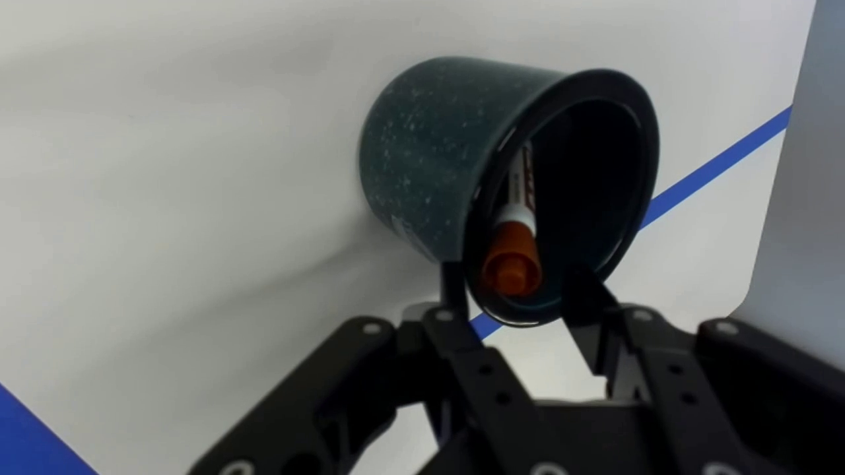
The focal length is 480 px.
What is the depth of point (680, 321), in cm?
49.4
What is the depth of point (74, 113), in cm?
16.0
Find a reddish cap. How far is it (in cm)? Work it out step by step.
Pixel: (511, 274)
Opposite edges: (511, 221), (511, 295)
Span in pixels = 295 - 221 = 74 px
Physical span: about 2.6 cm
Distance from the camera = focal length * physical span / span in pixels = 480 * 2.6 / 74 = 16.9 cm
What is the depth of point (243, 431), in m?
0.087
